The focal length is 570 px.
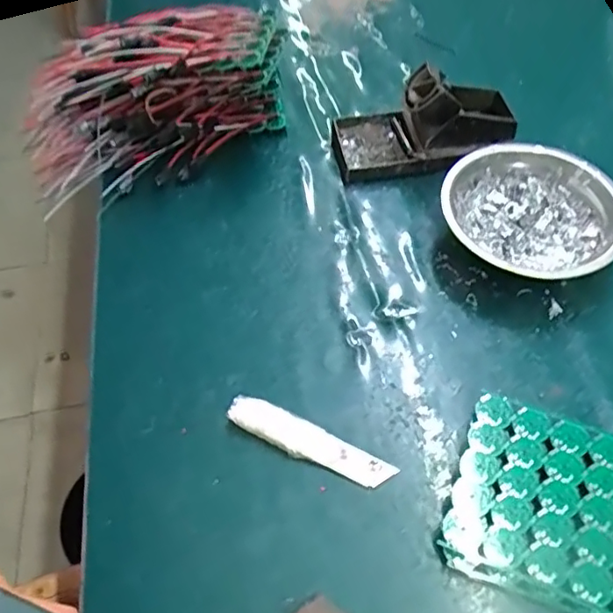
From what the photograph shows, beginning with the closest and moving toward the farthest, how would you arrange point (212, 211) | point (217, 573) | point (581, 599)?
point (581, 599), point (217, 573), point (212, 211)

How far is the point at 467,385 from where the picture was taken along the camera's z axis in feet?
1.190

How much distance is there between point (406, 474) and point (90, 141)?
36.5 cm

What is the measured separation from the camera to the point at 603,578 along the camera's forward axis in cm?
28.7

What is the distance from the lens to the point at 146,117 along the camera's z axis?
449 millimetres

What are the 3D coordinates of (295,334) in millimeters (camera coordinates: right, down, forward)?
(-8, 19, 391)

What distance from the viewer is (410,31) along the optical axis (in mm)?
590

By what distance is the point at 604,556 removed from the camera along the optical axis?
0.293 meters

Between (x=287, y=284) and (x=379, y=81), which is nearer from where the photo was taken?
(x=287, y=284)

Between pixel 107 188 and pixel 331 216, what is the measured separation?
0.190 m

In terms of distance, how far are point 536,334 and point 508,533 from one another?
0.142 meters

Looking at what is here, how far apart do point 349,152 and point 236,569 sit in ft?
1.087

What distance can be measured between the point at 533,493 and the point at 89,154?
16.47 inches

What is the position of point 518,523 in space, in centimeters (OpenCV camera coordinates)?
(11.4, 11.7, 30.5)

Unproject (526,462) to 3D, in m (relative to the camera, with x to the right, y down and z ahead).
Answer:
(0.125, 0.089, 0.322)

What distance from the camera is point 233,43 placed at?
0.459 m

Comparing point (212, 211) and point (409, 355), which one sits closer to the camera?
point (409, 355)

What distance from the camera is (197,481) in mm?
339

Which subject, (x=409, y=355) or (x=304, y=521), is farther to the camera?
(x=409, y=355)

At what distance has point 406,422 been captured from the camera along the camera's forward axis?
0.355 meters

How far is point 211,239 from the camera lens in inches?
17.52

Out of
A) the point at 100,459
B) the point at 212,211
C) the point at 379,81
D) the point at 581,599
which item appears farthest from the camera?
the point at 379,81

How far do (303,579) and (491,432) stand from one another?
13.6 centimetres
